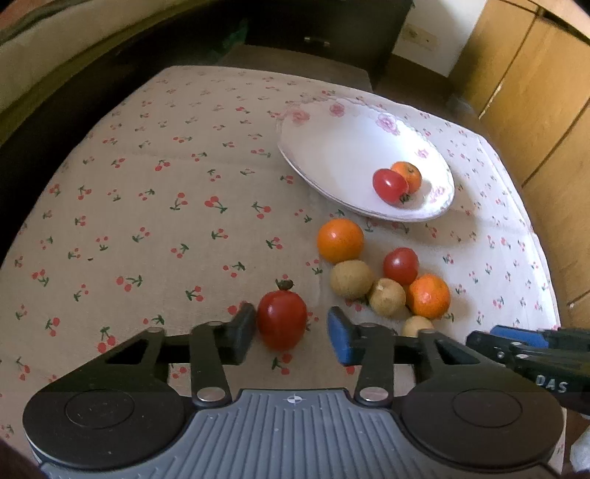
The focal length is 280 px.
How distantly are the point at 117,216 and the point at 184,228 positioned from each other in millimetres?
60

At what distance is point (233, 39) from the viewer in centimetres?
72.3

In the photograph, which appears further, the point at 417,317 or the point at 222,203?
the point at 222,203

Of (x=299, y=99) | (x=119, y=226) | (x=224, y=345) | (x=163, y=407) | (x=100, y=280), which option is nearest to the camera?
(x=163, y=407)

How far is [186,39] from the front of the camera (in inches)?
17.03

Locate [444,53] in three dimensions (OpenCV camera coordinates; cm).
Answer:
(78.6, -102.3, 100.9)

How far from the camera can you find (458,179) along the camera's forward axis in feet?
1.013

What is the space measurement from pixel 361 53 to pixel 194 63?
63.4 cm

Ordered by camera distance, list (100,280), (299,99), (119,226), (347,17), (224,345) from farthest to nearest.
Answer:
(347,17) → (299,99) → (119,226) → (100,280) → (224,345)

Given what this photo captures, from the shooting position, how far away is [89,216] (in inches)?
7.08

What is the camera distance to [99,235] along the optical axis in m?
0.175

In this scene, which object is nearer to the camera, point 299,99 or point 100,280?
point 100,280

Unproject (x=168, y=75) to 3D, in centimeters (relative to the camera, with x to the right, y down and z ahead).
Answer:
(-19.0, -26.3, 32.7)

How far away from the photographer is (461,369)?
0.063 m

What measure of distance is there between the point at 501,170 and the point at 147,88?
564 millimetres

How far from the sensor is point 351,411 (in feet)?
0.180

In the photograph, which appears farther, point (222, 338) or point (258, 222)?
point (258, 222)

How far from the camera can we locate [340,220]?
193 millimetres

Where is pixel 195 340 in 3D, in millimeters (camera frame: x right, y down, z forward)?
(-34, 32, 89)

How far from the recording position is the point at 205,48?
552 millimetres

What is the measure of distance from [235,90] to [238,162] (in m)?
0.158

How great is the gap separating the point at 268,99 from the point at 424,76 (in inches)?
51.26

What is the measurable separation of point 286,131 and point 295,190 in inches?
2.36
